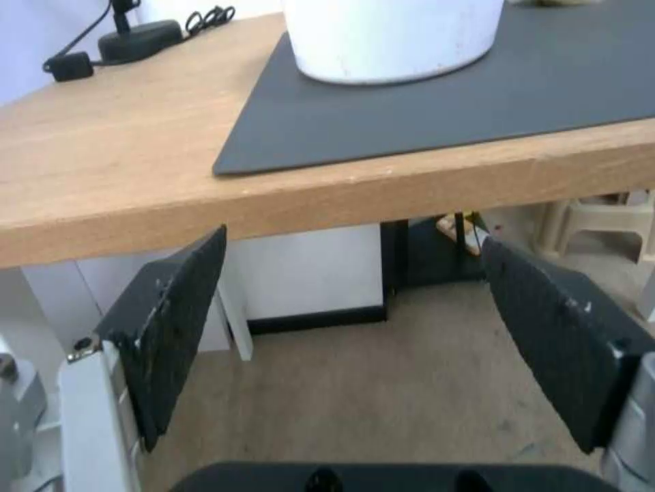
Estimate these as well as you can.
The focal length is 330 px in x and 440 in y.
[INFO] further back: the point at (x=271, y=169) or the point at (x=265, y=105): The point at (x=265, y=105).
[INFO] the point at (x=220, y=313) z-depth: 110.1 cm.
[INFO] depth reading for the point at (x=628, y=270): 114.0 cm.
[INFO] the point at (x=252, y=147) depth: 22.9 cm.
